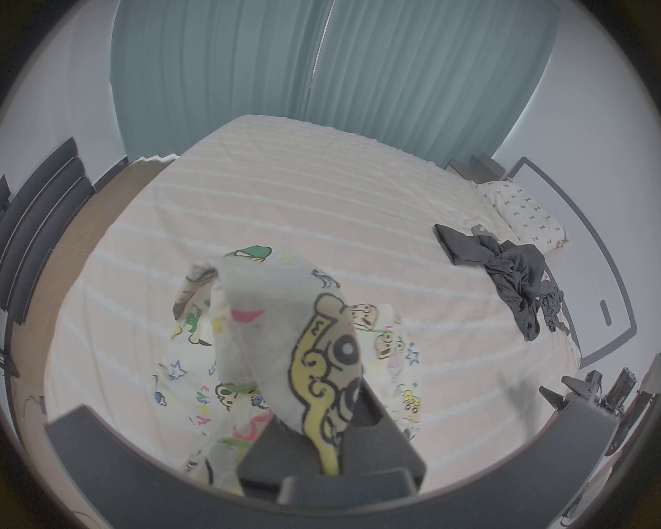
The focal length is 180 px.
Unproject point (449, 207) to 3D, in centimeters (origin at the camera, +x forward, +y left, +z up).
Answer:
(61.3, -48.3, 22.7)

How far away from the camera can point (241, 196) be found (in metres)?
0.367

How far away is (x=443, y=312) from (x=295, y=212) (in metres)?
0.372

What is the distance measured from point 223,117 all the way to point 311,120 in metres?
0.666

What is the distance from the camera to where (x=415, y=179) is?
0.686m

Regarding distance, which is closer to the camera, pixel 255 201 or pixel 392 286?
pixel 392 286

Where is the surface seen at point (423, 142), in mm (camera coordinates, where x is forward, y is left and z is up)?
(1142, -751, 974)

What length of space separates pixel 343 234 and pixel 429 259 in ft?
0.723

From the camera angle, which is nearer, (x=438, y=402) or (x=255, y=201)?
(x=438, y=402)

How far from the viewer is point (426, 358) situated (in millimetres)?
247

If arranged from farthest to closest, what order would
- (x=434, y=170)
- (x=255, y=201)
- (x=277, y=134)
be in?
(x=434, y=170), (x=277, y=134), (x=255, y=201)

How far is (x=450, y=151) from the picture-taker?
1233 mm

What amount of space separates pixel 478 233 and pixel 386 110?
104.7cm

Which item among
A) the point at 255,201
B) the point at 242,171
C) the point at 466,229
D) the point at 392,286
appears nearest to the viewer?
the point at 392,286

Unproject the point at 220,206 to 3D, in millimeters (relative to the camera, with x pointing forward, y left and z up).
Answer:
(335, 232, 124)

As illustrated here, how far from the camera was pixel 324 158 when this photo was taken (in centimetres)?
57.4

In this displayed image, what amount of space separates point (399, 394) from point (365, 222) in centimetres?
34.7

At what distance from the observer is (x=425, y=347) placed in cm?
26.0

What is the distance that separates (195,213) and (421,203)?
0.653 metres

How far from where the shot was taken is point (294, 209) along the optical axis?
379 mm

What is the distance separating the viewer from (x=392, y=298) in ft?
1.004

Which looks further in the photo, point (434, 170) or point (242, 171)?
point (434, 170)

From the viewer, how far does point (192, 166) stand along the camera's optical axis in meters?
0.403
